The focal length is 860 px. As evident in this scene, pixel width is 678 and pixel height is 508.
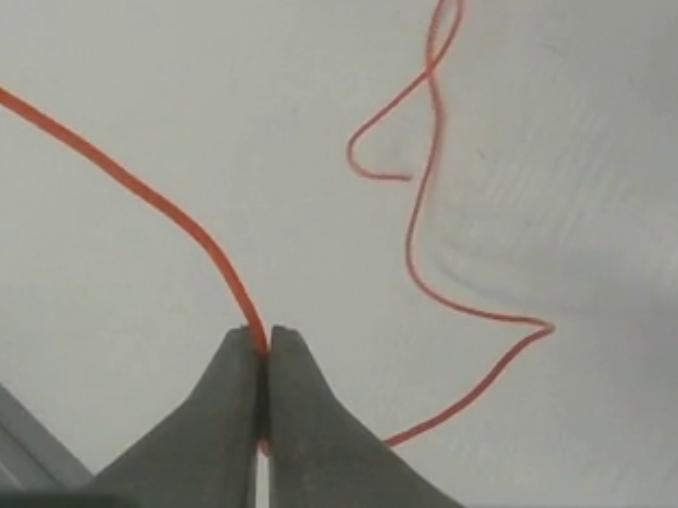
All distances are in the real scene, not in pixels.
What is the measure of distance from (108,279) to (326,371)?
0.448 ft

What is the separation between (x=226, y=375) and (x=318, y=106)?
0.250 m

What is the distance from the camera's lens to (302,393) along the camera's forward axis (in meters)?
0.112

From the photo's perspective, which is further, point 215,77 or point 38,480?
point 38,480

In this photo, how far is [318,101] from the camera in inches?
14.02

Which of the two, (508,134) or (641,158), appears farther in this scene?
(508,134)

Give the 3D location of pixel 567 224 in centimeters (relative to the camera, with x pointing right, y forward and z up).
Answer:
(7.8, 30.0, 1.0)

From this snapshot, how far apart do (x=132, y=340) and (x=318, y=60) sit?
164mm

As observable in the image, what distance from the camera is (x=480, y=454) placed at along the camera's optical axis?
31.5 centimetres

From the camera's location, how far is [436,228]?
0.326 metres

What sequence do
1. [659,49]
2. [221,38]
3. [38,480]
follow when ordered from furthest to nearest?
[38,480], [221,38], [659,49]

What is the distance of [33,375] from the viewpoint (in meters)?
0.453

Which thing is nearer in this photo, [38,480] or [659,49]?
[659,49]

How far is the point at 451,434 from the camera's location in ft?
1.054

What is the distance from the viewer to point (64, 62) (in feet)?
1.458

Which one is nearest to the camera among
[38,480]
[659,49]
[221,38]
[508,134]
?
[659,49]

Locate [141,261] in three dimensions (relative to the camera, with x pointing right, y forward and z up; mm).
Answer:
(-97, 409, -4)

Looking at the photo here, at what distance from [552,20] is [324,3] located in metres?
0.098

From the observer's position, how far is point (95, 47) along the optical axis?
432 mm

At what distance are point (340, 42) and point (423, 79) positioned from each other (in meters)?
0.043

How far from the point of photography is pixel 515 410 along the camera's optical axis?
30.8cm

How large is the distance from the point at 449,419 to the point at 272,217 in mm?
114

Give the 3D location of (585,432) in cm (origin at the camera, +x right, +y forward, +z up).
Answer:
(8.2, 29.5, -6.0)
